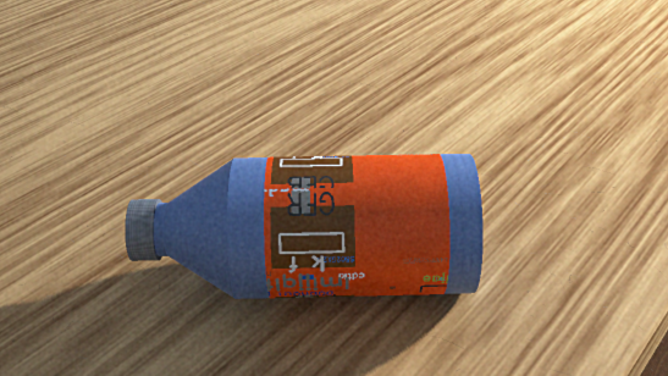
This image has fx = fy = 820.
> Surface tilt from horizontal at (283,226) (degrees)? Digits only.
51
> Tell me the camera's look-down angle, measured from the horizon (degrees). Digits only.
36
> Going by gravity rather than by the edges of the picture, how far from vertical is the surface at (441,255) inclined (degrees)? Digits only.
14
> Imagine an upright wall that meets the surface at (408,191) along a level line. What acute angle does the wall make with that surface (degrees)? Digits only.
65
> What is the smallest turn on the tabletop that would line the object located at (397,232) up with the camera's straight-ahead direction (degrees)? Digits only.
90
